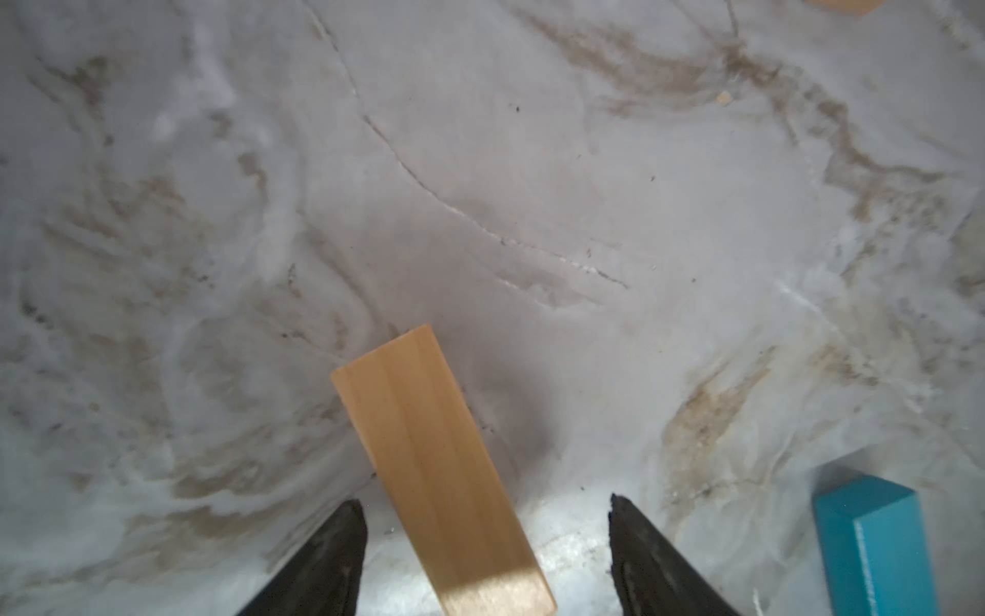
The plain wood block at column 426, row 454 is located 1 in from the end effector's fingertips.
